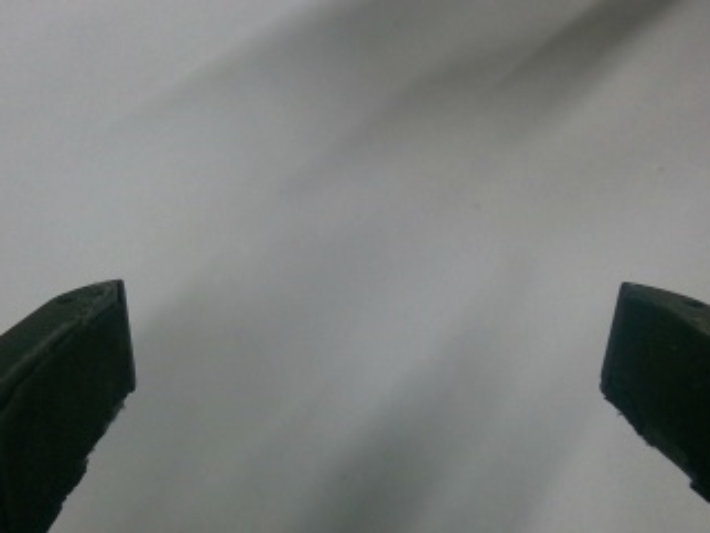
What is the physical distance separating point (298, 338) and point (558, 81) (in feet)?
0.513

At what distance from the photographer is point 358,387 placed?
0.149 metres

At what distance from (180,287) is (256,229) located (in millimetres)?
34

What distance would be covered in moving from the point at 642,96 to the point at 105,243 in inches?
8.75

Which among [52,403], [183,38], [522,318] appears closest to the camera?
[52,403]

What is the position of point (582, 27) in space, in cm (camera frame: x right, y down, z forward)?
(10.4, -10.9, 22.6)

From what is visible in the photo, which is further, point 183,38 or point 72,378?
point 183,38

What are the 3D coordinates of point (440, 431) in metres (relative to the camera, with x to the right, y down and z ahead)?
(0.025, 0.049, 0.144)

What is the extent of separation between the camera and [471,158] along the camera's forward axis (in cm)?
19.0

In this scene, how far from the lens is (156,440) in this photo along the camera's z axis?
140mm

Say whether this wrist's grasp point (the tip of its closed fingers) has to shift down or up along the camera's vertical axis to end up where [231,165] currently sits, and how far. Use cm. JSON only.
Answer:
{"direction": "up", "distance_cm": 4.7}

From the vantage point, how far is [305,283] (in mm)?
165

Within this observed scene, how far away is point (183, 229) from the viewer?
0.567ft

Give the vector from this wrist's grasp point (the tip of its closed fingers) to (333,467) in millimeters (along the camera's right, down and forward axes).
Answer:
(-8, 50, 24)

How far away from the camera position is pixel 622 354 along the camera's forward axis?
0.247ft

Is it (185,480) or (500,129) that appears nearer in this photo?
(185,480)

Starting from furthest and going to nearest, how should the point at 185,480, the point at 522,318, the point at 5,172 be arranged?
the point at 5,172
the point at 522,318
the point at 185,480

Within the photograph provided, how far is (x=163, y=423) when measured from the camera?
14.2 centimetres

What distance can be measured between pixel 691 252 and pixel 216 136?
181 millimetres

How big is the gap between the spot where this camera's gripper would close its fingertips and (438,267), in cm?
6.1

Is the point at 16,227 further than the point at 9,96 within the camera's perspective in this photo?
No

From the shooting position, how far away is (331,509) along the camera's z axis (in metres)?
0.133

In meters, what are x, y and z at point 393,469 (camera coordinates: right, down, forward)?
(0.011, 0.058, 0.138)

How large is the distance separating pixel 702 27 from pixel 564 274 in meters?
0.151

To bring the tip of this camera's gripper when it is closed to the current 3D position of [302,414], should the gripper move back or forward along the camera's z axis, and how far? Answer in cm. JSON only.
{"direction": "forward", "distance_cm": 3.1}

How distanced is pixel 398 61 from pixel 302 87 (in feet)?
0.146

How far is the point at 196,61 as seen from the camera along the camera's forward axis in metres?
0.214
